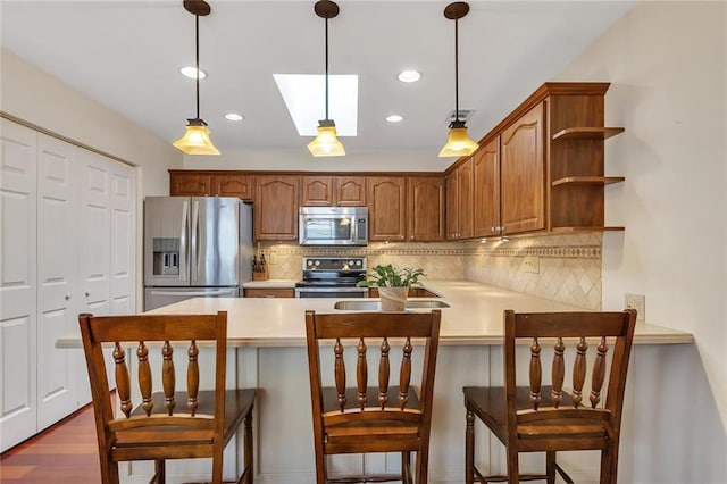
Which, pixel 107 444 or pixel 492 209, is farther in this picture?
pixel 492 209

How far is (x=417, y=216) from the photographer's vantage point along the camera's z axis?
161 inches

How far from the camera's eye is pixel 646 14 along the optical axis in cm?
165

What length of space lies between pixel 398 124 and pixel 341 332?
8.32 feet

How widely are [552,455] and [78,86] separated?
3.49m

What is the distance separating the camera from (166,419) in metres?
1.18

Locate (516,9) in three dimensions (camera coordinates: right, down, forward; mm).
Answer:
(695, -1057, 1707)

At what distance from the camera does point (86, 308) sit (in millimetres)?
2793

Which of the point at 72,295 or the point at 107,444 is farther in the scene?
the point at 72,295

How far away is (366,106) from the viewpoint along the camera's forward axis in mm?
2877

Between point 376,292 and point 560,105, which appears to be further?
point 376,292

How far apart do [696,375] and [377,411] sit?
49.7 inches

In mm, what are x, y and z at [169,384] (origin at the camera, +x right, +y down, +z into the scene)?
(-596, 439, 1155)

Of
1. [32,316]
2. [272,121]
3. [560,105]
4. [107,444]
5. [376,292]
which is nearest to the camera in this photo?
[107,444]

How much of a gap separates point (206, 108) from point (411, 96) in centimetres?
158

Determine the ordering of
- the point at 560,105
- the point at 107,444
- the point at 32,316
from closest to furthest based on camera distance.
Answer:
the point at 107,444 → the point at 560,105 → the point at 32,316

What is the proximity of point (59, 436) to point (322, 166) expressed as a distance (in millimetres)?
3134

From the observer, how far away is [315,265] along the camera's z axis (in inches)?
164

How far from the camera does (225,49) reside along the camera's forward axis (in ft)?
6.64

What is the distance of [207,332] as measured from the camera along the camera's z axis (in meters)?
1.12

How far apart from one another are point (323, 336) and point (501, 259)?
2611mm

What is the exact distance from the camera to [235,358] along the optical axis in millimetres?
1630

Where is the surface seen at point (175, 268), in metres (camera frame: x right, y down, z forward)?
(-1.71, 0.24, 3.41)
